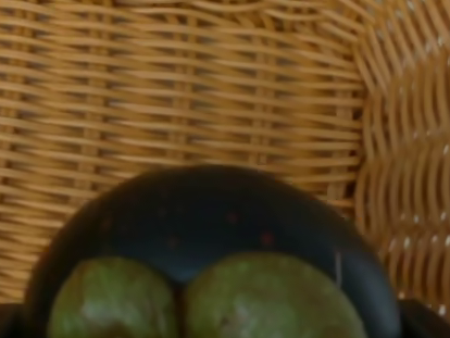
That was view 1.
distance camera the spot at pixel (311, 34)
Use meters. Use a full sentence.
Along the camera's viewing axis, the spot at pixel (311, 34) is 0.207 m out.
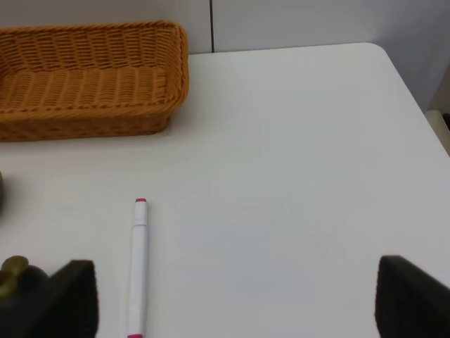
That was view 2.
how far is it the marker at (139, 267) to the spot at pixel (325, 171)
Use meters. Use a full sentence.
The spot at pixel (325, 171) lies at a distance from the marker at (139, 267) of about 0.240 m.
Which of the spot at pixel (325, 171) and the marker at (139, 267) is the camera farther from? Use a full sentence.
As for the spot at pixel (325, 171) and the marker at (139, 267), the farther away is the spot at pixel (325, 171).
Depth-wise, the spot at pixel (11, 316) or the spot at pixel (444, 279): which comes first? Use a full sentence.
Of the spot at pixel (11, 316) and the spot at pixel (444, 279), the one in front from the camera's view is the spot at pixel (11, 316).
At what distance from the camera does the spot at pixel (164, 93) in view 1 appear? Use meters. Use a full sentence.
The z-distance from the camera to the spot at pixel (164, 93) in view 1 is 0.202 m.
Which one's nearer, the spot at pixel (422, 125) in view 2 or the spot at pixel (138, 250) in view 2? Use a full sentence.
Weighing the spot at pixel (422, 125) in view 2 against the spot at pixel (138, 250) in view 2 for camera distance, the nearer is the spot at pixel (138, 250) in view 2.
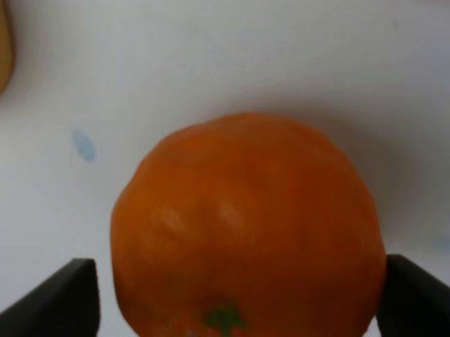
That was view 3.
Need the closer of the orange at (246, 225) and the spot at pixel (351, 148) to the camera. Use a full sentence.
Looking at the orange at (246, 225) and the spot at pixel (351, 148), the camera sits closer to the orange at (246, 225).
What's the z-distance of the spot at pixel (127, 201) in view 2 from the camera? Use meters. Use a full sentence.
The depth of the spot at pixel (127, 201) in view 2 is 0.478 m.
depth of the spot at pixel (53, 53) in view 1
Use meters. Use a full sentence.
The distance from the camera to the spot at pixel (53, 53) in view 1 comes out to 0.200 m.
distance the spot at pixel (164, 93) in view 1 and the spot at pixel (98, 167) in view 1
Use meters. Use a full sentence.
Between the spot at pixel (164, 93) in view 1 and the spot at pixel (98, 167) in view 1, the distance is 0.031 m.
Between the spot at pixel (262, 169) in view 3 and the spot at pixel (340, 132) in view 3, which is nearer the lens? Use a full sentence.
Weighing the spot at pixel (340, 132) in view 3 against the spot at pixel (262, 169) in view 3 for camera distance, the nearer is the spot at pixel (262, 169) in view 3.
